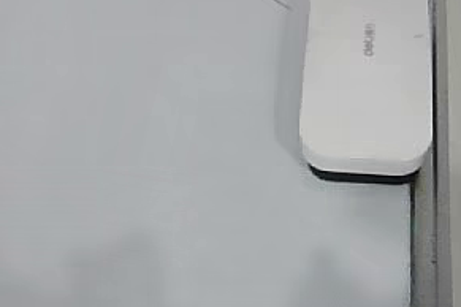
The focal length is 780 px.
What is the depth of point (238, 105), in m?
0.391
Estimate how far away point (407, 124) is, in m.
0.350
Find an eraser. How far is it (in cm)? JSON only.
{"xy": [366, 68], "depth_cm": 37.3}
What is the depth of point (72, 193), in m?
0.356
